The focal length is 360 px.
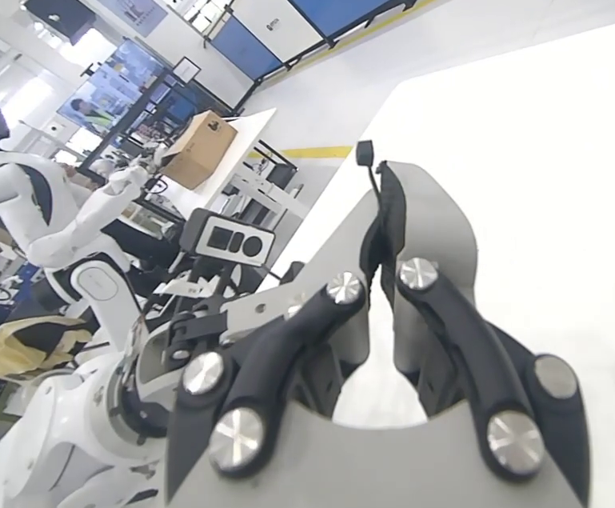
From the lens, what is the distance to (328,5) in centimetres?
314.0

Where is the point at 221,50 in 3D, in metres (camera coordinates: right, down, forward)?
(-1.060, -2.608, 4.569)

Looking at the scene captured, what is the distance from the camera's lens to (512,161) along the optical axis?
339mm

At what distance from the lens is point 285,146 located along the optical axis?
317.8cm

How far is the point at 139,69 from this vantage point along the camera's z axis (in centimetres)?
410.6

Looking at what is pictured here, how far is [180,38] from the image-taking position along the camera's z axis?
13.701 feet

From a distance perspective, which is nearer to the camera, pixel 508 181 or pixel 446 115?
pixel 508 181

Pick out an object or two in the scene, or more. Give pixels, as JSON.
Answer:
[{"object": "zip tie", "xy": [364, 152]}]

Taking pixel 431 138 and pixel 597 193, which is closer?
pixel 597 193

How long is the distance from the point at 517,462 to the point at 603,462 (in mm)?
225

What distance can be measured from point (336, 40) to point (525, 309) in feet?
13.212

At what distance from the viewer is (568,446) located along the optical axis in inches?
2.30

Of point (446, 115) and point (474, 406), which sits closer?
point (474, 406)

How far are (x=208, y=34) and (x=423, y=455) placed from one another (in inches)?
211.94

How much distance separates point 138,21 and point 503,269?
15.835ft

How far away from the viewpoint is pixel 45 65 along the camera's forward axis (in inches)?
175.40

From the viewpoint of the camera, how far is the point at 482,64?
1.464 ft

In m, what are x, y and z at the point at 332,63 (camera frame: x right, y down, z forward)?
(0.229, -1.893, 3.327)
